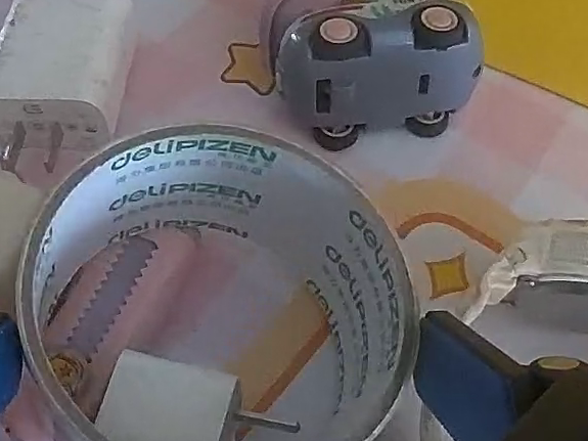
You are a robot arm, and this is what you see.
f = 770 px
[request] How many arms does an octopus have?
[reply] Eight arms
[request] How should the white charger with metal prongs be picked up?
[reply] Grip it by its white body and avoid bending the metal prongs.
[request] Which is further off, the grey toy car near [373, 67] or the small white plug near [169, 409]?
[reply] the grey toy car
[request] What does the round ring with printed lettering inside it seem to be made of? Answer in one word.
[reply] Cardboard
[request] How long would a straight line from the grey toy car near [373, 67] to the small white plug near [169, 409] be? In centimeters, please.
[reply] roughly 10.7 cm
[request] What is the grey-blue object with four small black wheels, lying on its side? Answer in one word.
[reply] Car
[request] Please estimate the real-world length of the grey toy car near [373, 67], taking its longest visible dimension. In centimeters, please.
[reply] roughly 6.1 cm
